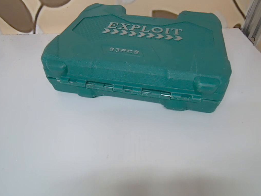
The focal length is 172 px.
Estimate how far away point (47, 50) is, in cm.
22.9
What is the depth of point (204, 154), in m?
0.20
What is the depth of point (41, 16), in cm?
37.8
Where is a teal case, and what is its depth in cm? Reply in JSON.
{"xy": [133, 58], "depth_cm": 22.2}
